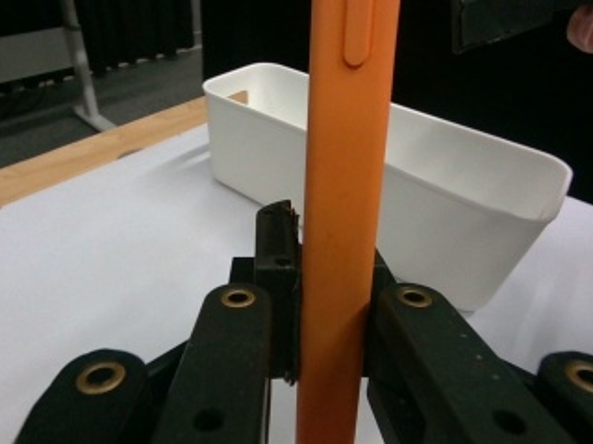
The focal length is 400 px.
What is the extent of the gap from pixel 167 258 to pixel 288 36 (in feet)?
3.378

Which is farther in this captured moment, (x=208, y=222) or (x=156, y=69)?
(x=156, y=69)

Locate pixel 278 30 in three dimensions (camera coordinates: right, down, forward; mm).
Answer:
(-54, -567, 1186)

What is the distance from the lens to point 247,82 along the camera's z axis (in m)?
0.390

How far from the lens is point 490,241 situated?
25.5 cm

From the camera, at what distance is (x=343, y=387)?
8.3 cm

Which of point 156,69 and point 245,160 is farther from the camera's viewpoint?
point 156,69

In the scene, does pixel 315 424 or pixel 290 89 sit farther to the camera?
pixel 290 89

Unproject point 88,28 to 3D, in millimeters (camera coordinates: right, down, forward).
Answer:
(-1079, -1004, 1994)

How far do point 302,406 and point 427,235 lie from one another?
215mm

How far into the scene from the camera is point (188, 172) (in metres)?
0.401

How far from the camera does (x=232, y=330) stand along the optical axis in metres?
0.065

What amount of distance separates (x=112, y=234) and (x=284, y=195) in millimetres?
147

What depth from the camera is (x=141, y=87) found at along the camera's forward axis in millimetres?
2100

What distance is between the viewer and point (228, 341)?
0.203 ft

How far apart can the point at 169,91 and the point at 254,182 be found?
6.478 ft

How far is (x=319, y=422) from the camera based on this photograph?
0.271 ft

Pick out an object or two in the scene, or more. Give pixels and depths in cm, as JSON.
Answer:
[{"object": "white bin", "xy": [428, 195], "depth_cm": 26.1}]
